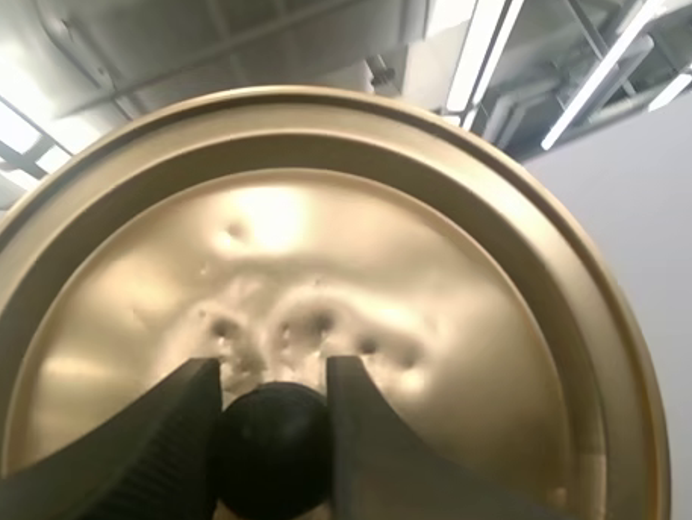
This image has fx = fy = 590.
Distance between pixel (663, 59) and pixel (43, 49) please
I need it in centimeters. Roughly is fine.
485 cm

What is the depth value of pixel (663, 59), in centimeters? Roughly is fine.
491 cm

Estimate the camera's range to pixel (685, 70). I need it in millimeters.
4882 mm

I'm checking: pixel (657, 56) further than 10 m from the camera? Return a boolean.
false

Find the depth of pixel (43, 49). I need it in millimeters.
1965 mm

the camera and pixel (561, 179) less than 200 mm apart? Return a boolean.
false

